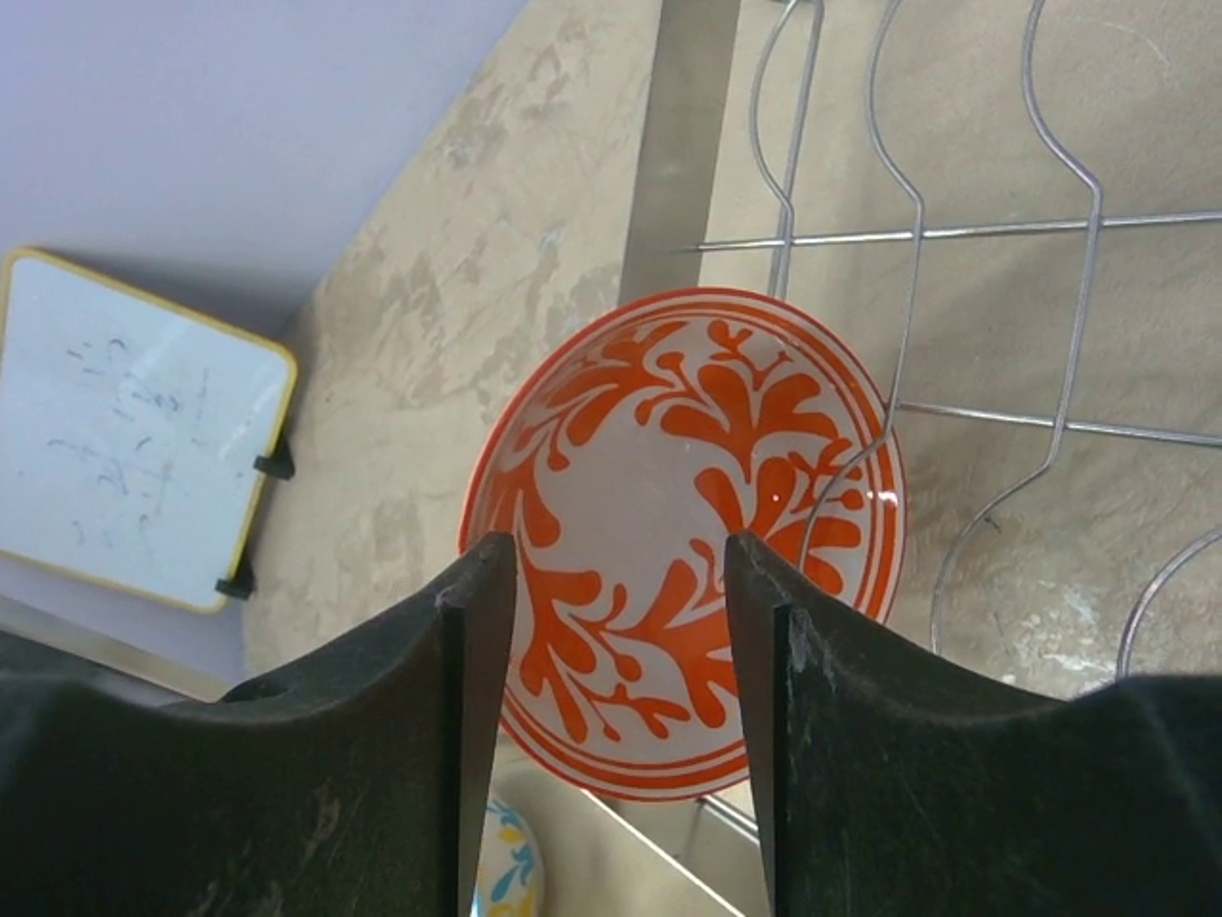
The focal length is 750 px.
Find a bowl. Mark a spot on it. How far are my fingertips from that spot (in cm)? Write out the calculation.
Where the fingertips would meet: pixel (617, 548), depth ≈ 15.0 cm
Bowl: pixel (694, 419), depth ≈ 20.5 cm
Forward = object depth − fingertip depth = 20.5 − 15.0 = 5.5 cm
Right of the fingertips ≈ 2.0 cm
Down from the fingertips ≈ -2.9 cm
Total distance = √(forward² + right² + down²) = √(5.5² + 2.0² + (-2.9)²) = 6.5 cm
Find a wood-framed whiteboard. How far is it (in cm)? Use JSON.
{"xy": [142, 405], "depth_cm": 60.6}
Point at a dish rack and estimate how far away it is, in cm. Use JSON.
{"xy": [1028, 310], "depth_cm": 20.2}
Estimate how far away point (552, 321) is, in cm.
36.6
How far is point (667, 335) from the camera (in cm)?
17.7
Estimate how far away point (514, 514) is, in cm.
17.8
